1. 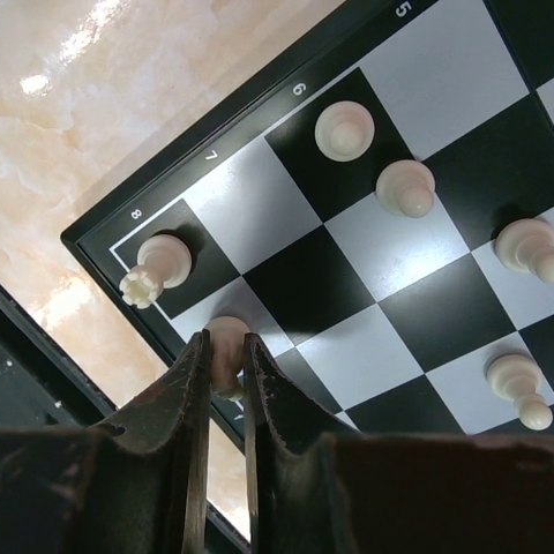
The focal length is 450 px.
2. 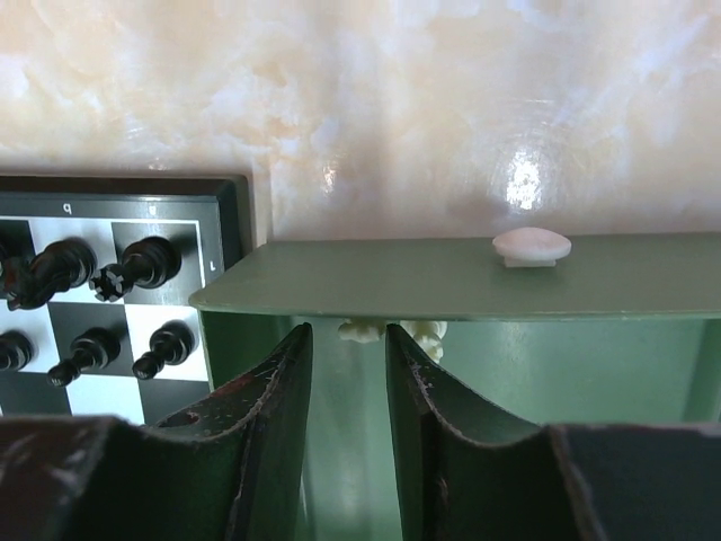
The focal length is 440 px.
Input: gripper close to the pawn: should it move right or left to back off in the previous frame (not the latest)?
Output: Left.
